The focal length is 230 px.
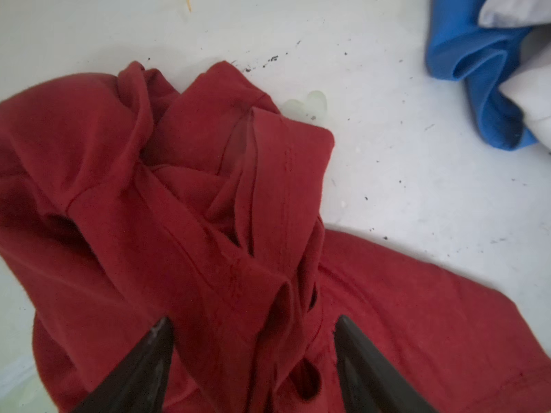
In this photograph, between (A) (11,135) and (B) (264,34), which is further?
(B) (264,34)

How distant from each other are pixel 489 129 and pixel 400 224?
0.273 ft

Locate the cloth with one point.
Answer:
(183, 214)

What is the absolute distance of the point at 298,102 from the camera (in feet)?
0.574

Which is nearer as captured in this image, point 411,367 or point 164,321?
point 164,321

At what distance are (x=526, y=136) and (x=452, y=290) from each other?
10.2 cm

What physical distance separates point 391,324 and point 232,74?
187mm

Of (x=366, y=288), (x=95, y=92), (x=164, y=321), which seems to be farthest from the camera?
(x=366, y=288)

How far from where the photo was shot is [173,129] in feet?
0.473

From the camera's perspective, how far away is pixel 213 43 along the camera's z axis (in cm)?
17.6

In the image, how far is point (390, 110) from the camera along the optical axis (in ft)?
0.577

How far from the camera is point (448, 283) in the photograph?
164 millimetres

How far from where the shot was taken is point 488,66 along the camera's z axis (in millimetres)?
158

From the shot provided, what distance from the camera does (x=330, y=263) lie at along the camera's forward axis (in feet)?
0.521

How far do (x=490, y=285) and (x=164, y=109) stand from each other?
0.247 meters

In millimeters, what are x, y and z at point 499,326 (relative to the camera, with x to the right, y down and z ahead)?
(143, 72, 165)

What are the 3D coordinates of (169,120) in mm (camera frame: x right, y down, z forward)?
(-69, -52, 144)

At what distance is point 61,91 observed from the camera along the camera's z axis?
113mm
